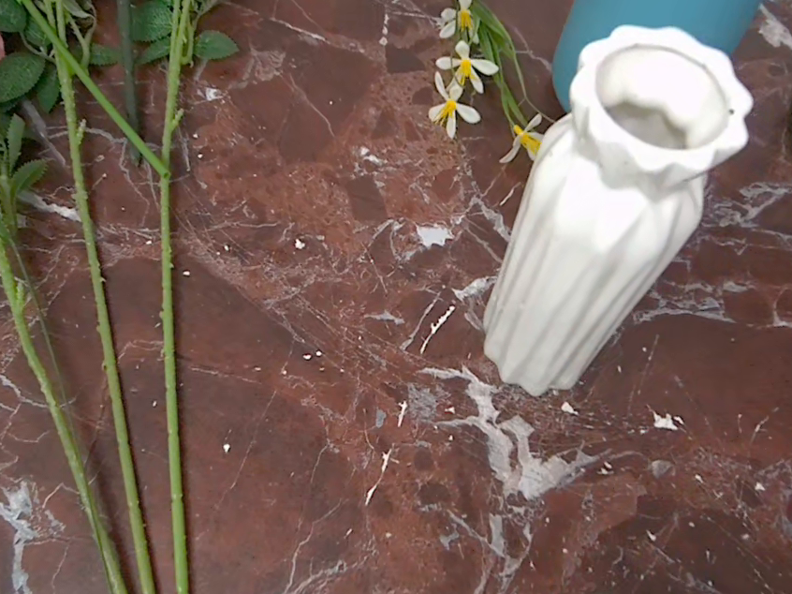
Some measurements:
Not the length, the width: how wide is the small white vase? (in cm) Roughly 5.5 centimetres.
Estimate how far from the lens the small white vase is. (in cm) About 19.5 centimetres.
